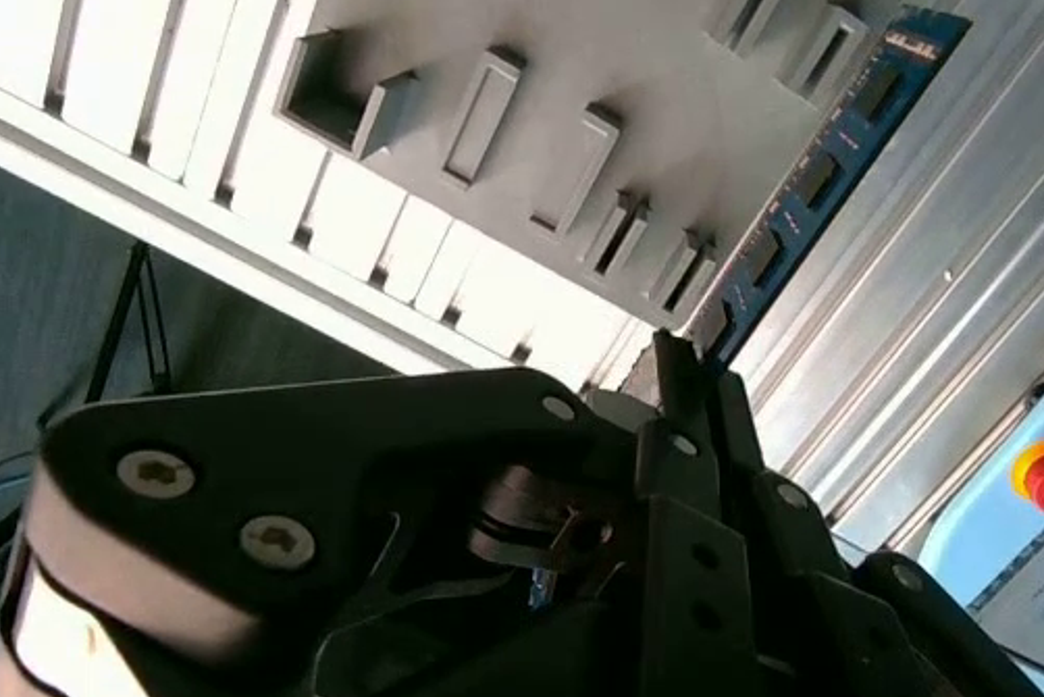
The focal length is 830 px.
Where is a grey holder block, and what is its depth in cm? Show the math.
Location: (496, 78)
Opposite edges: (452, 180), (507, 52)
Size in the image = √((507 - 452)² + (180 - 52)²) = 139 px
True size ≈ 5.9 cm
Depth = focal length × true size / size in the image = 830 × 5.9 / 139 = 35.2 cm
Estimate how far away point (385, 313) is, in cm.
41.7
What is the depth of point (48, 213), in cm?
123.7
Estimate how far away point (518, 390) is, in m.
0.117
